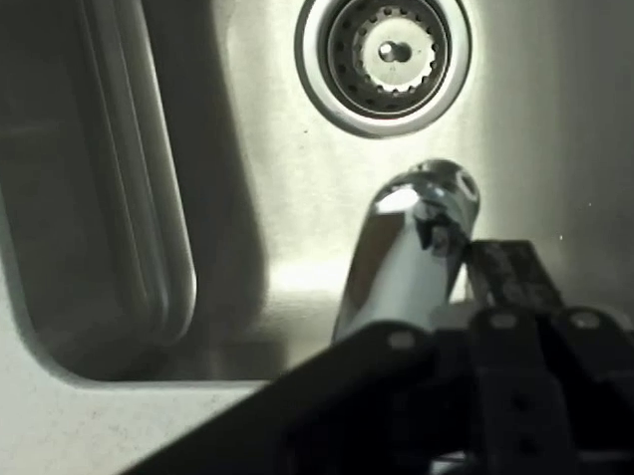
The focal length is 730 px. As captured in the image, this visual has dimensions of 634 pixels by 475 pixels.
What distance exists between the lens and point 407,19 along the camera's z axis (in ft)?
1.542

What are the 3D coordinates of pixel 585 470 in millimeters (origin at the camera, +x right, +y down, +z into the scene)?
(33, 29, 90)

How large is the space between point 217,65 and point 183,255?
0.138m

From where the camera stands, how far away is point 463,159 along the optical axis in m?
0.472

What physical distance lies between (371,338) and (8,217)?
359 millimetres

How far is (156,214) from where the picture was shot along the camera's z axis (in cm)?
52.5

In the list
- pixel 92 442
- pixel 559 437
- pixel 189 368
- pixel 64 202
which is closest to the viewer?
pixel 559 437

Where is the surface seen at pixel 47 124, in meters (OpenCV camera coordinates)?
(-0.168, -0.071, 0.466)

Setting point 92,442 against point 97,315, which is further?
point 97,315

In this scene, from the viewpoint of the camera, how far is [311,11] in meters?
0.485

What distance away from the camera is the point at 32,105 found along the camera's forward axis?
0.453 metres

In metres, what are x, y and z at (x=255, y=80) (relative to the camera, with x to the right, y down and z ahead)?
(-0.042, -0.110, 0.508)

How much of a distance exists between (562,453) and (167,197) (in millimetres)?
460

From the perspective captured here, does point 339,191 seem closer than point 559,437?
No

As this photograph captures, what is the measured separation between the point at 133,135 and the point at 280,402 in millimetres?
437

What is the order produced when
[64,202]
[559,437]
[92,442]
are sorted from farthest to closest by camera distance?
[64,202], [92,442], [559,437]

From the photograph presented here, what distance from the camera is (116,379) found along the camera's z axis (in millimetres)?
449

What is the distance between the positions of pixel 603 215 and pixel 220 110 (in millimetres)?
267

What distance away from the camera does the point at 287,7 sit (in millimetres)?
489

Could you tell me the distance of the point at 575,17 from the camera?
415 mm

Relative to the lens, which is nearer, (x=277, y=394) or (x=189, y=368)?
(x=277, y=394)

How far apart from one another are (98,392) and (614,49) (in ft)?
1.150

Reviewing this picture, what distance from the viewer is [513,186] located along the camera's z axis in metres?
0.461
